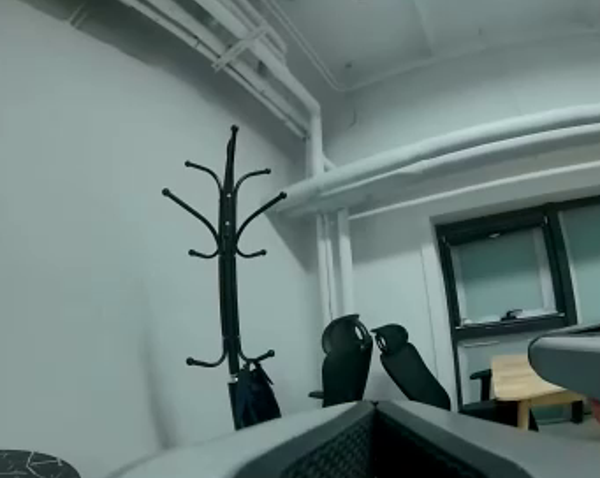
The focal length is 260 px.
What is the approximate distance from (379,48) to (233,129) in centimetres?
207.1

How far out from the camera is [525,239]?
1.62 meters

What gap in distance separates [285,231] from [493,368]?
1.88 meters

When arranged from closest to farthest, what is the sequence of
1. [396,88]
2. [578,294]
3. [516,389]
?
[516,389]
[578,294]
[396,88]

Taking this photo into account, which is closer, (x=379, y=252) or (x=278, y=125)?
(x=379, y=252)

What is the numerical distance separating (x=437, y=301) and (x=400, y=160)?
1027mm

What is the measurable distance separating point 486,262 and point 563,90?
5.008 feet

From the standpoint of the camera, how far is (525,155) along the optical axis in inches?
49.27

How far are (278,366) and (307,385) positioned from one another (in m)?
0.40

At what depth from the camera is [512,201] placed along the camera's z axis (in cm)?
153.8

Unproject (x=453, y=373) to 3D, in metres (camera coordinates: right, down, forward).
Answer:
(1.086, 0.990, 1.559)

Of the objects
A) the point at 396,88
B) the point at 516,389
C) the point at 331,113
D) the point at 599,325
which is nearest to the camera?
the point at 599,325

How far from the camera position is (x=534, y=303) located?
1.49 m

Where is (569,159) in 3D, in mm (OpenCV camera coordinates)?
(1885, -679, 1288)

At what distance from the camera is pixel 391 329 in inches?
57.43

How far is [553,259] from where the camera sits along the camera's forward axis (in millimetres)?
1430

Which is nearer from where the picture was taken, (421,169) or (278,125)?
(421,169)

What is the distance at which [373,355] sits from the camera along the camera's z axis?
1.93 meters

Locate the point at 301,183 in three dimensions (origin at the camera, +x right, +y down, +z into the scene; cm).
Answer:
(0.6, -40.4, 196.5)

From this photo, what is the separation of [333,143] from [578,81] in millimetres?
2099

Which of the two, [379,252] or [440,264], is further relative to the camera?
[379,252]

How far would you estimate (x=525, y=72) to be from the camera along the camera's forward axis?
1447mm

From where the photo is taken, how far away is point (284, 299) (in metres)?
2.13
